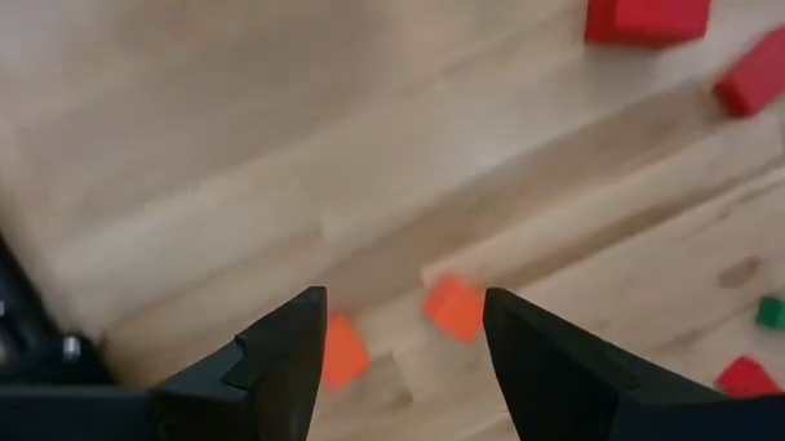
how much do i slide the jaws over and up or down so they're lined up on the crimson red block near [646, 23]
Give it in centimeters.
14.8 right, 9.0 up

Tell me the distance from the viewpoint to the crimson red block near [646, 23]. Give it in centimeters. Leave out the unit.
24.2

